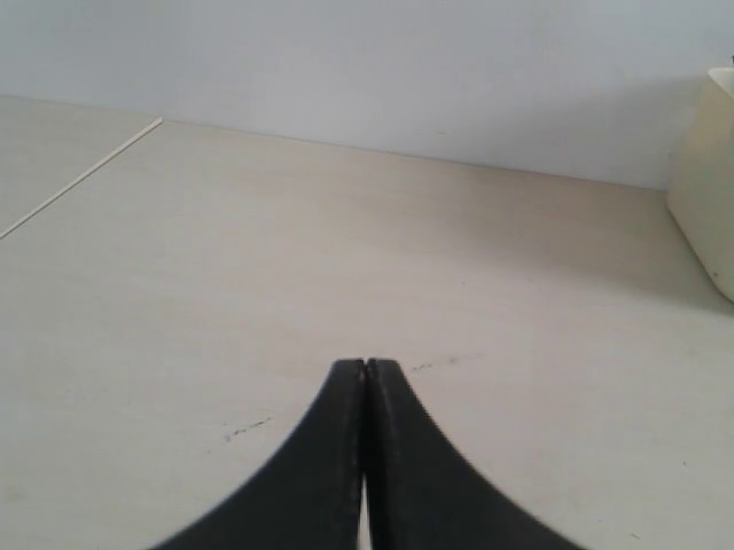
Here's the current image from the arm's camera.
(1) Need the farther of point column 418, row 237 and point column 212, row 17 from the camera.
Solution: point column 212, row 17
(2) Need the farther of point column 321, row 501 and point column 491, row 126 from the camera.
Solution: point column 491, row 126
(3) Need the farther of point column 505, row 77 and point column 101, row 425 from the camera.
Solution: point column 505, row 77
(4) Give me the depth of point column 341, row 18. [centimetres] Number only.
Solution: 61.1
